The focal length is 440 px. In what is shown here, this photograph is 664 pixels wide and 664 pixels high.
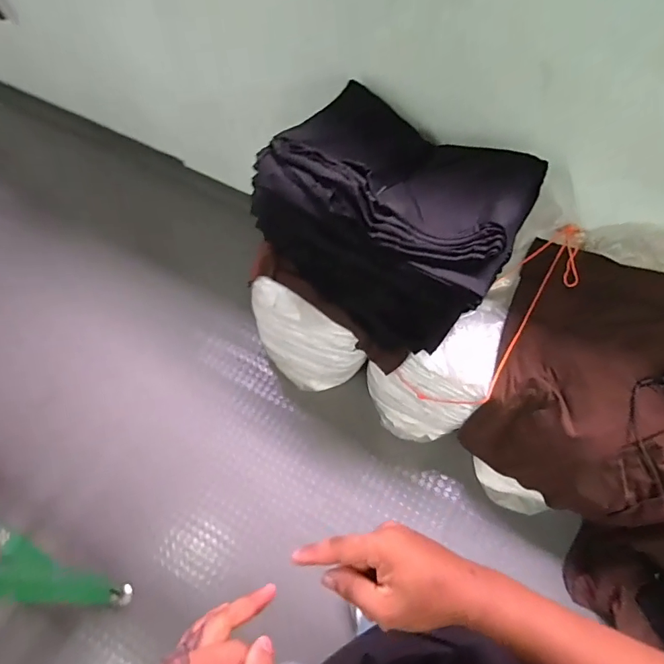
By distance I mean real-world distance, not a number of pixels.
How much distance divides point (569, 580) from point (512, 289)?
878mm

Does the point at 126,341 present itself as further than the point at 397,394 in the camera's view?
Yes

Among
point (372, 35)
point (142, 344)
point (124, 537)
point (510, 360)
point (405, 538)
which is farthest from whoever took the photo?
point (142, 344)

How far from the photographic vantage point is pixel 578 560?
4.160 ft

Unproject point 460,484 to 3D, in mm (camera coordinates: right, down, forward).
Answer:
(422, 499, 1430)

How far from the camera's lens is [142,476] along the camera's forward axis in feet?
4.709

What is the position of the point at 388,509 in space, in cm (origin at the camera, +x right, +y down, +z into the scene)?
(17.8, 56.3, 138.1)

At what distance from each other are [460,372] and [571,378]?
25.4cm

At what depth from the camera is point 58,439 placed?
1.505 m

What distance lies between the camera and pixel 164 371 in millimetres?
1616

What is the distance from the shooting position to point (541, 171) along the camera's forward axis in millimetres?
905

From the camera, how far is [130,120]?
1830mm

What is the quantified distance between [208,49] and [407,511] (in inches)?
62.66

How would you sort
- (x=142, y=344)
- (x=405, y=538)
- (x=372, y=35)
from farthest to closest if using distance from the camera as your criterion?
1. (x=142, y=344)
2. (x=372, y=35)
3. (x=405, y=538)

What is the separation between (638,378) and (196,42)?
1.572m

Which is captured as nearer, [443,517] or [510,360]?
[510,360]

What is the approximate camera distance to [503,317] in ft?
3.559

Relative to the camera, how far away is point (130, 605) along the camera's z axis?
128.3cm

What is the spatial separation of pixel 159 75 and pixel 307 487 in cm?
152.2

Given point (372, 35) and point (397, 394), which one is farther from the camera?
point (397, 394)

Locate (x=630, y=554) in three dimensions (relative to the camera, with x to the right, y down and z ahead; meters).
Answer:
(0.815, 0.606, 1.190)

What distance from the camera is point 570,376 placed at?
1.024 metres

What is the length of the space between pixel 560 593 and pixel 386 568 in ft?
4.018
